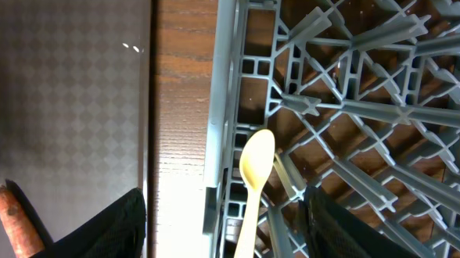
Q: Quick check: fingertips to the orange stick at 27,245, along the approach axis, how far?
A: Around 10.6cm to go.
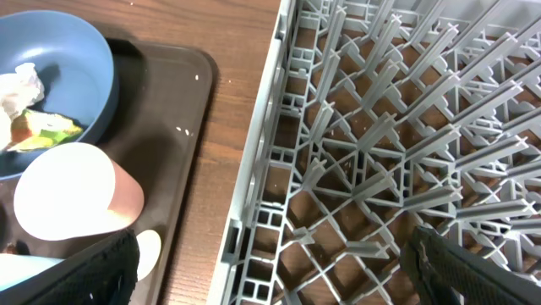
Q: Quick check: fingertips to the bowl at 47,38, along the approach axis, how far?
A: Around 29.0cm to go.
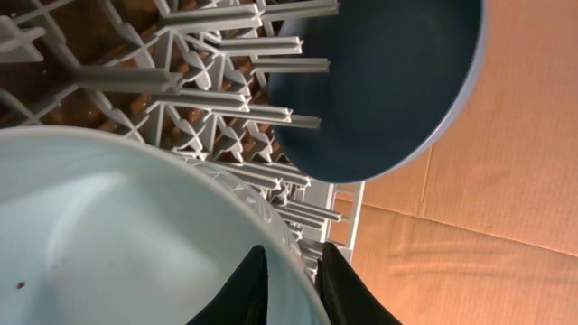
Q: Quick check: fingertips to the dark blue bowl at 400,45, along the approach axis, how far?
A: Around 17.7cm to go.
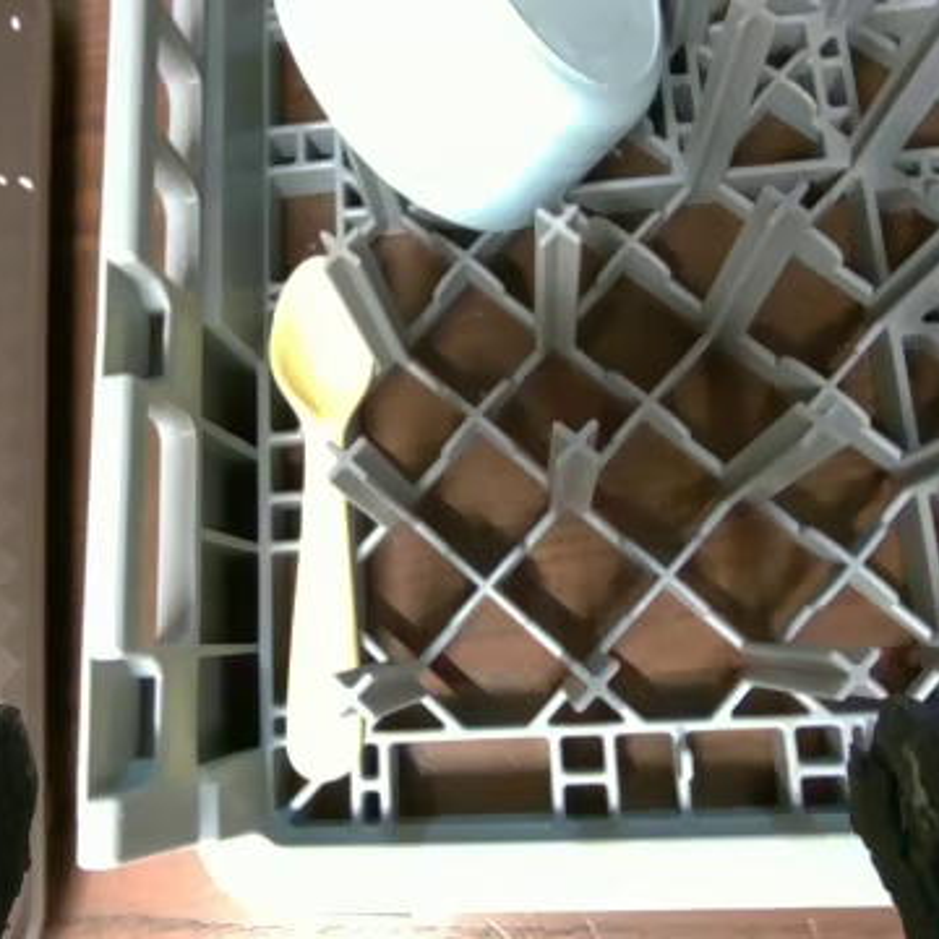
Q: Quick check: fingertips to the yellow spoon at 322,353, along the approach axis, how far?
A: Around 18.8cm to go.
